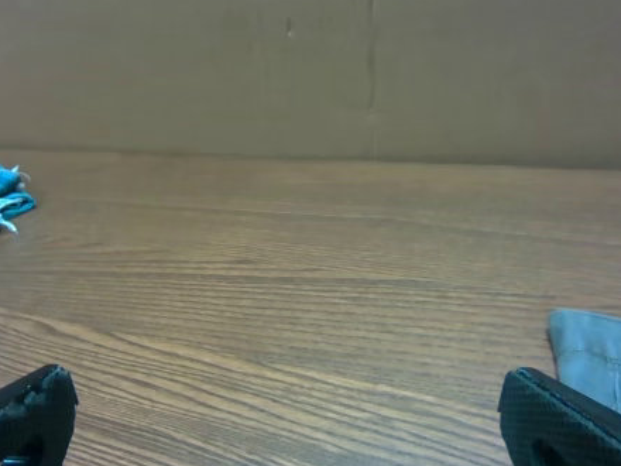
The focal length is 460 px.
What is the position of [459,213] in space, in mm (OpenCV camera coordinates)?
(158, -21, 497)

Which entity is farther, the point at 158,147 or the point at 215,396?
the point at 158,147

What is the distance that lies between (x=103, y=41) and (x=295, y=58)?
29.0 centimetres

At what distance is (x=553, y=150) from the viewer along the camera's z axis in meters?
0.569

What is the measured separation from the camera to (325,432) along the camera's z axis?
11.24 inches

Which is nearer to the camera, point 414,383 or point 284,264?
point 414,383

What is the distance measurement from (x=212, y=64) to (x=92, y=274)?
32.8 centimetres

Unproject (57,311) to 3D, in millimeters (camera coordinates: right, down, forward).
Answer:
(-230, 71, 404)

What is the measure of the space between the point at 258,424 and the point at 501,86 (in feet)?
1.514

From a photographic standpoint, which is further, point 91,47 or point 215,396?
point 91,47

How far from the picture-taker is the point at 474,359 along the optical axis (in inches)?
12.88

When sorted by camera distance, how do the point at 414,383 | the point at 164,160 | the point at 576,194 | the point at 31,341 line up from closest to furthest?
the point at 414,383
the point at 31,341
the point at 576,194
the point at 164,160

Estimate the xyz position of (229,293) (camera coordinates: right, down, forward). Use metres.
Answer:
(-0.074, 0.054, 0.411)

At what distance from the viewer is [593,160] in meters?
0.565

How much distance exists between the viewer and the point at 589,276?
395 mm

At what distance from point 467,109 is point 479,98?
18 mm

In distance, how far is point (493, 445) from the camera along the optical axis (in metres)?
0.271

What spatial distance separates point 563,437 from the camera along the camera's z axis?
7.8 centimetres

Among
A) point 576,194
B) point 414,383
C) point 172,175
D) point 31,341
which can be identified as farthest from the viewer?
point 172,175

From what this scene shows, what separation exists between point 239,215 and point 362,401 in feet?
0.947

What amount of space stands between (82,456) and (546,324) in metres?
0.334

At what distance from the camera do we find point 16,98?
2.466 feet

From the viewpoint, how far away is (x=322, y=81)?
1.925 feet
